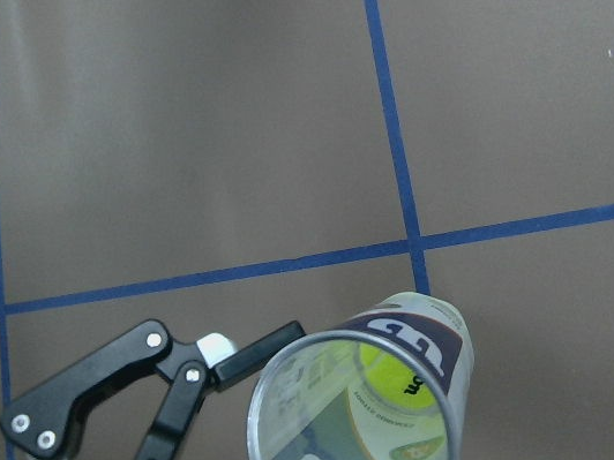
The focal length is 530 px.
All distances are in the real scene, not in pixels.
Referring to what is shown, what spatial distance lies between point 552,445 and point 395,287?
14.4 centimetres

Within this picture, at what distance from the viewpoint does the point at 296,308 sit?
1.370 feet

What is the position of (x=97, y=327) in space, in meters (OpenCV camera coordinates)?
(-0.185, 0.087, 0.478)

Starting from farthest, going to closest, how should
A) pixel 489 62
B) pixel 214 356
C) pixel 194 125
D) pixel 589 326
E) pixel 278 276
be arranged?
pixel 194 125 > pixel 278 276 > pixel 489 62 > pixel 589 326 > pixel 214 356

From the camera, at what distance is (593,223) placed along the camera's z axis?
350 millimetres

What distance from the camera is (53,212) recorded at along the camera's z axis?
0.501 meters

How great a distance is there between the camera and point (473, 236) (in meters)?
0.375

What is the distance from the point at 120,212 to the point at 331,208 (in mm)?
196

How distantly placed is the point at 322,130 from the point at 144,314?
0.219 m

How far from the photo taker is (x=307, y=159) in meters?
0.420

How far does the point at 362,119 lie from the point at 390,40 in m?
0.064

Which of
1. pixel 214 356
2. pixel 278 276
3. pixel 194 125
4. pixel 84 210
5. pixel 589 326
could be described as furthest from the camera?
pixel 84 210

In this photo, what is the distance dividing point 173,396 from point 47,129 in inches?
16.25

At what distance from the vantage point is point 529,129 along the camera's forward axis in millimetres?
367

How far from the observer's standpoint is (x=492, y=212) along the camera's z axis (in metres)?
0.372

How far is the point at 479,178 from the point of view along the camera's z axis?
376mm

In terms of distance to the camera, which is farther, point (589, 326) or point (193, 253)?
point (193, 253)

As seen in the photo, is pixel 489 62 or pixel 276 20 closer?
pixel 489 62

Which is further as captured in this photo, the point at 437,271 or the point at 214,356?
the point at 437,271

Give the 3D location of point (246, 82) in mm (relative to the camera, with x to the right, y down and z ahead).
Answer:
(-51, -123, 441)

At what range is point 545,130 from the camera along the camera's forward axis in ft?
1.195

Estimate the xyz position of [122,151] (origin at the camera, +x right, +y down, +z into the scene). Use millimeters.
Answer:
(-165, -71, 478)

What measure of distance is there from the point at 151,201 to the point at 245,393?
18.1cm
